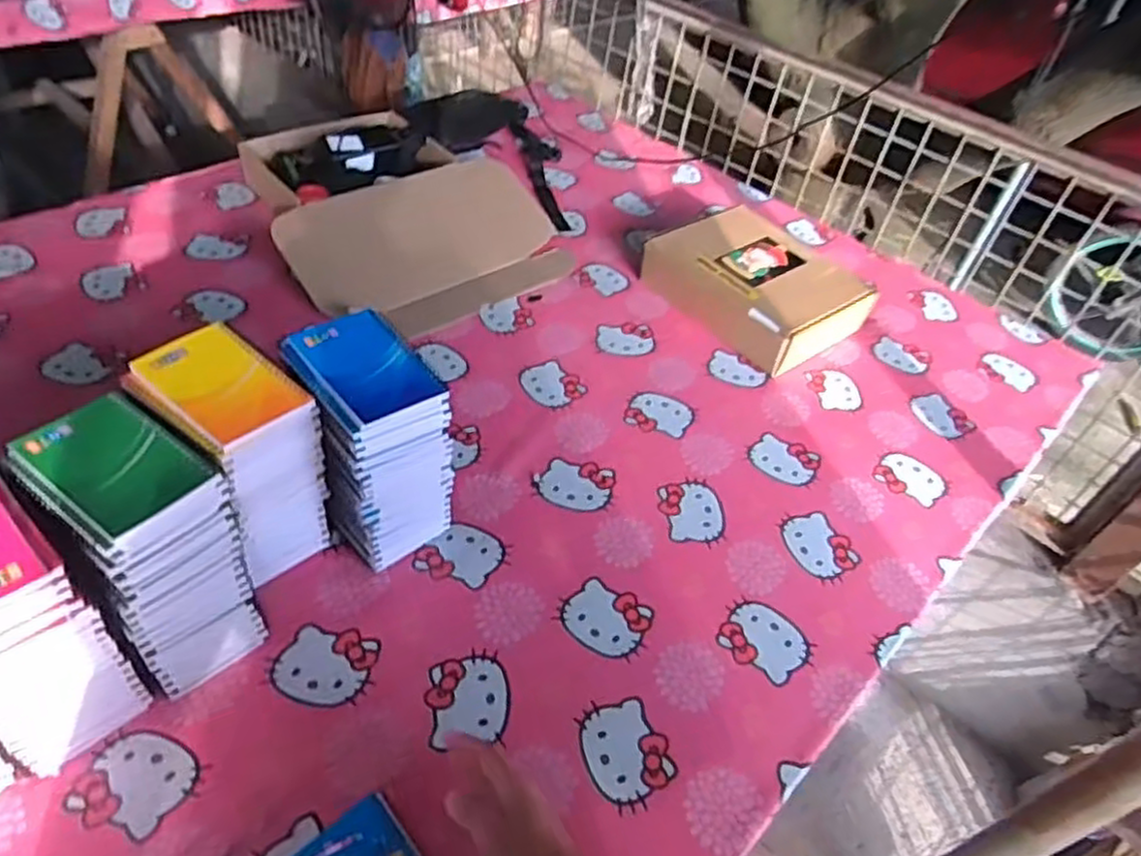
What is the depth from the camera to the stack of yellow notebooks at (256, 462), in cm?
65.9
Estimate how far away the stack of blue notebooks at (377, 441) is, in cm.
68.9
